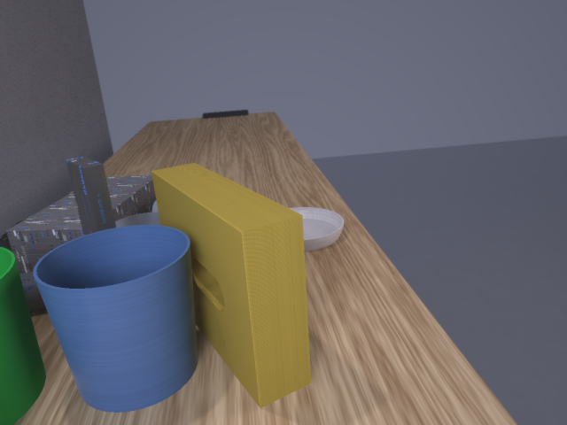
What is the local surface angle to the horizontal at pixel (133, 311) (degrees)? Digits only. 86
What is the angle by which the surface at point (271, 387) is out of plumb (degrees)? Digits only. 0
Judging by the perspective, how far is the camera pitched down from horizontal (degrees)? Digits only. 20
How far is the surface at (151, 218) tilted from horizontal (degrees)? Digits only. 90
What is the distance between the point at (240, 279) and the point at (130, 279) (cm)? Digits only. 16
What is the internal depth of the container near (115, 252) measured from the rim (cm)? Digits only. 11
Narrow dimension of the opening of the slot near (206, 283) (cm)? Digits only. 3
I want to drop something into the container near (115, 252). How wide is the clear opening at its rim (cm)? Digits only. 11
